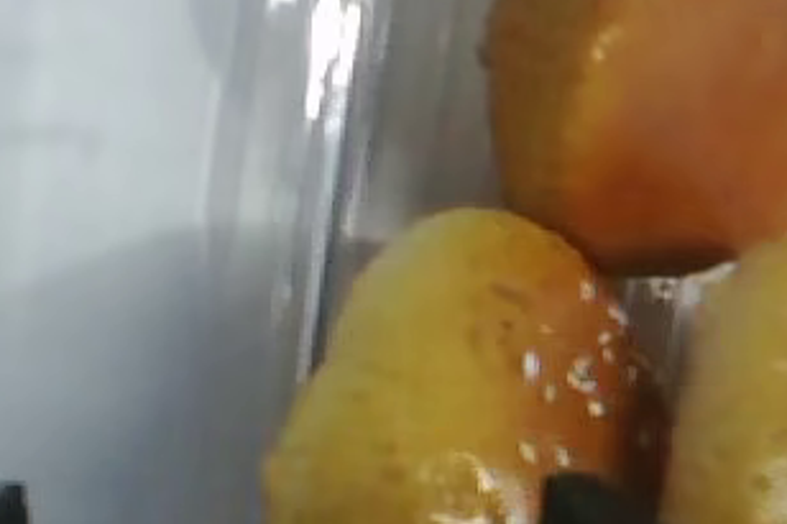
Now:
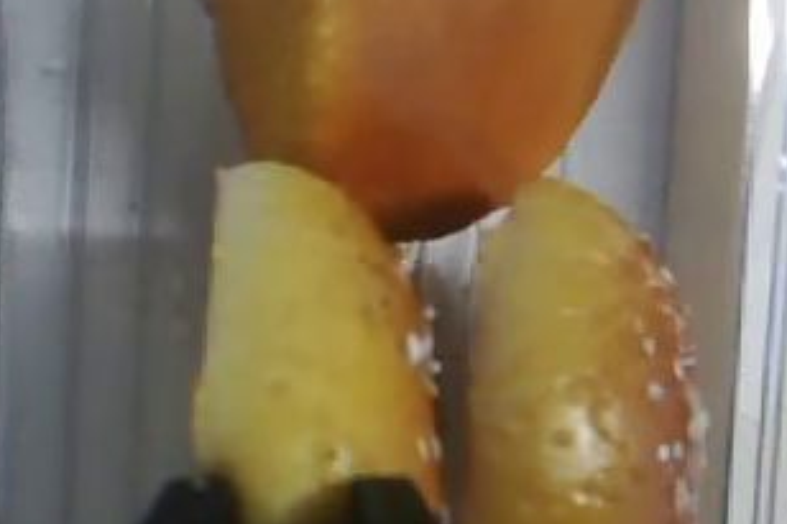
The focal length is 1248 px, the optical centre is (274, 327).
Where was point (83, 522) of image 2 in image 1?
hidden
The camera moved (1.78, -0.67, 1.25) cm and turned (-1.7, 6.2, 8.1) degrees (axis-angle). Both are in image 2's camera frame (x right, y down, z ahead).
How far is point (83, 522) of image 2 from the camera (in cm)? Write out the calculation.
Same point in image 1: hidden, so can't triangulate
Estimated depth: about 19.5 cm
